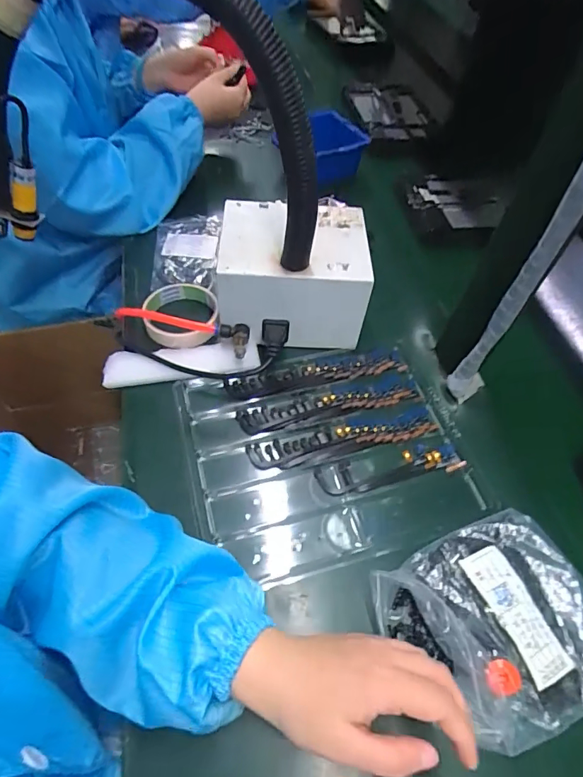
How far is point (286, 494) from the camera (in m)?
0.434
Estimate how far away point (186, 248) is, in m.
0.593
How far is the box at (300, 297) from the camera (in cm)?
49.5
